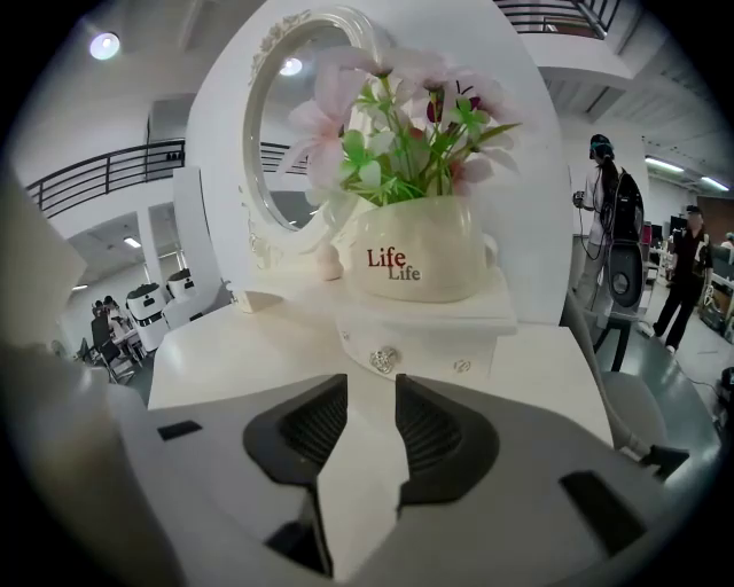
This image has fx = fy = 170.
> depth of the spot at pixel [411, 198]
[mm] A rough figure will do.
The z-distance from the camera to the spot at pixel [411, 198] is 112 mm.
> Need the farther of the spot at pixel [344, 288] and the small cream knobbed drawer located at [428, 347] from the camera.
Comparing the small cream knobbed drawer located at [428, 347] and the spot at pixel [344, 288], the more distant object is the spot at pixel [344, 288].
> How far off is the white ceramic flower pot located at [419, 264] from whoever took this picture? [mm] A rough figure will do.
The estimated depth of the white ceramic flower pot located at [419, 264] from the camera is 117 mm.
